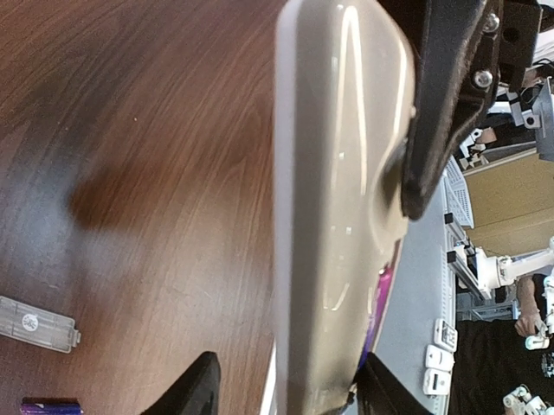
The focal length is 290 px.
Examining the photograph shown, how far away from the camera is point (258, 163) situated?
0.299 metres

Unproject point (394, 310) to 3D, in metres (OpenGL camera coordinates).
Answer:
(0.170, -0.146, -0.414)

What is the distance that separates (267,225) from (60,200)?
18.9cm

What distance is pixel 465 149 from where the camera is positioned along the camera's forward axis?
114.5 cm

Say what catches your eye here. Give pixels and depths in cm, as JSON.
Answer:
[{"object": "batteries", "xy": [381, 290], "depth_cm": 6.5}]

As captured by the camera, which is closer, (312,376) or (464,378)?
(312,376)

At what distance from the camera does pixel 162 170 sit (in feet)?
0.735

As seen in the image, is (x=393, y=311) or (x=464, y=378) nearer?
(x=393, y=311)

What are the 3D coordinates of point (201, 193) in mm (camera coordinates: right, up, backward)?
(-72, 20, -245)

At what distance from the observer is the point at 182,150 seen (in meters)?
0.241

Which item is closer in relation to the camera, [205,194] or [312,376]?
[312,376]

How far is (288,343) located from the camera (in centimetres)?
6.6

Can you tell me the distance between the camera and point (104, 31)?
0.665 ft

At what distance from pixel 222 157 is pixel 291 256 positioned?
23.1cm

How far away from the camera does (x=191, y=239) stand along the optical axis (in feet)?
0.751

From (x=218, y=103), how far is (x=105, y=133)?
4.93 inches

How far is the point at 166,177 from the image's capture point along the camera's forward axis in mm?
225

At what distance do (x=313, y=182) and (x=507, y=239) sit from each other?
3.135 m
